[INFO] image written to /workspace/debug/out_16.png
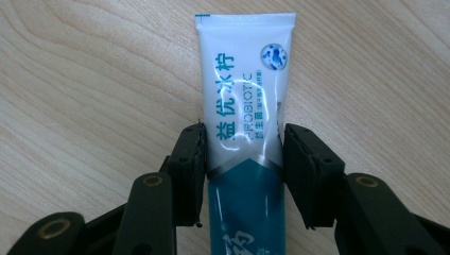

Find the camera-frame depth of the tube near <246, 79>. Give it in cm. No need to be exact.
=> 8
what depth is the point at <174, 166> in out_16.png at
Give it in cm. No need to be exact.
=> 7
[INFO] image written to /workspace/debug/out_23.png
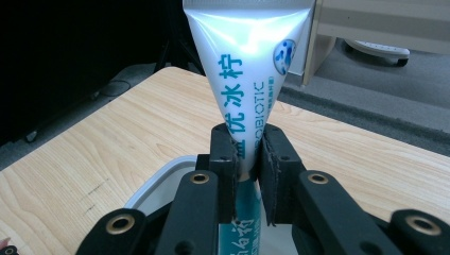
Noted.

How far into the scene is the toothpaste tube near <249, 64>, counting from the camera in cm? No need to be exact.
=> 7
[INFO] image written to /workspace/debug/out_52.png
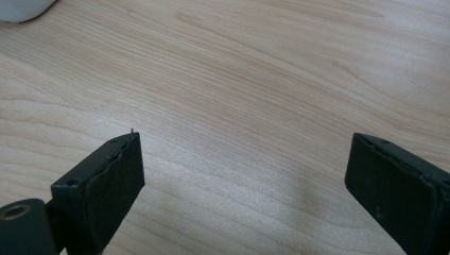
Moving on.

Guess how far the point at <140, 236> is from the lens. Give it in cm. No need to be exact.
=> 11
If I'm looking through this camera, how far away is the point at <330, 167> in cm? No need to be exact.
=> 12
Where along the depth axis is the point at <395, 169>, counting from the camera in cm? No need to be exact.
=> 7
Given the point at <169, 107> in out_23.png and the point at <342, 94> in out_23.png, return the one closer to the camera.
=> point at <169, 107> in out_23.png
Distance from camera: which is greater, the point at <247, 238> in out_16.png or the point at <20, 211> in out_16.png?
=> point at <20, 211> in out_16.png
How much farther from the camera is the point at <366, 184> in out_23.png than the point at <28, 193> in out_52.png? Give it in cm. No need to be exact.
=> 16
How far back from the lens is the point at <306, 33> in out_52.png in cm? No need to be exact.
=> 16
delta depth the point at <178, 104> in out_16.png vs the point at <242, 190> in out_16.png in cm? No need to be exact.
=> 3
